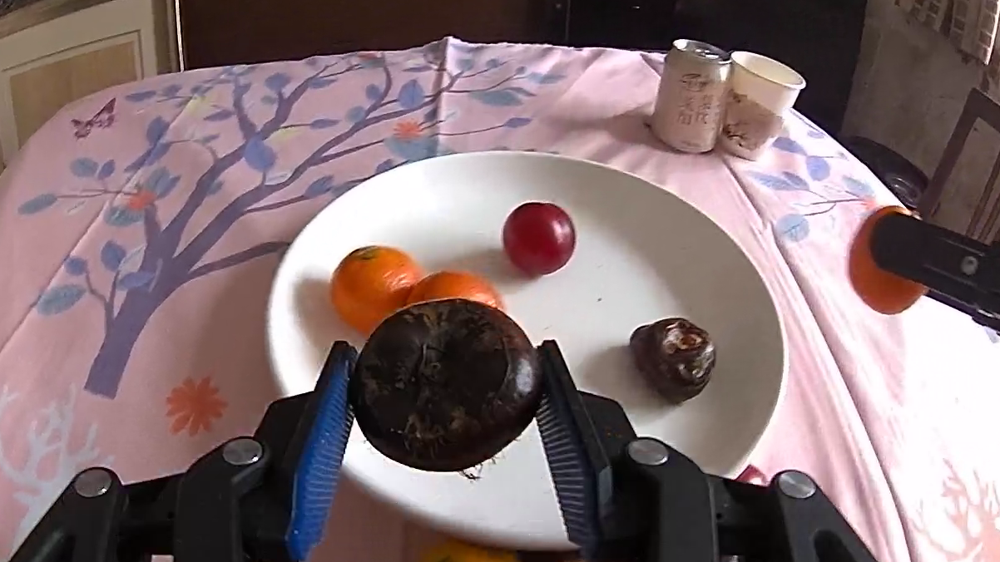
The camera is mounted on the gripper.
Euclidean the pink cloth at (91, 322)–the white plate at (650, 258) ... 13.6 inches
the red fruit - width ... 1.6 inches
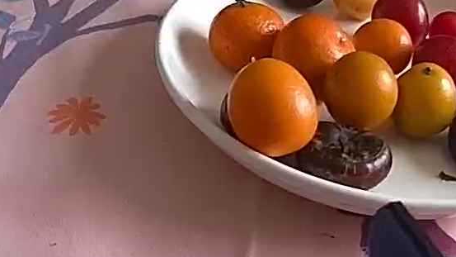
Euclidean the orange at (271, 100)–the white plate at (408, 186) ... 3.3 inches
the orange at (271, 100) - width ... 1.4 inches
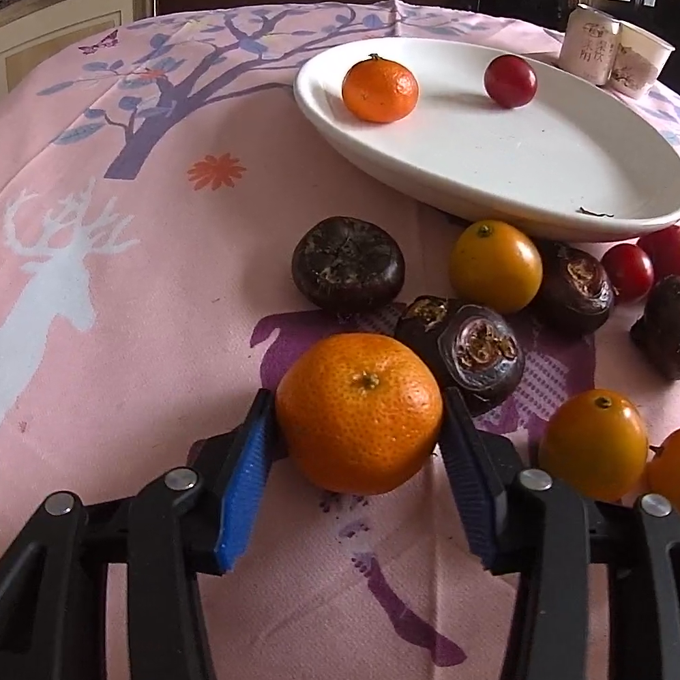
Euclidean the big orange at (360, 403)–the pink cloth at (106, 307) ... 4.8 inches
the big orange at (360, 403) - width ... 1.7 inches
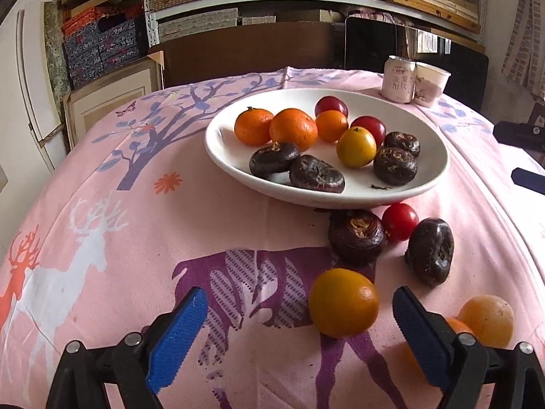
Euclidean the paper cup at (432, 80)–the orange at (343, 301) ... 17.9 inches
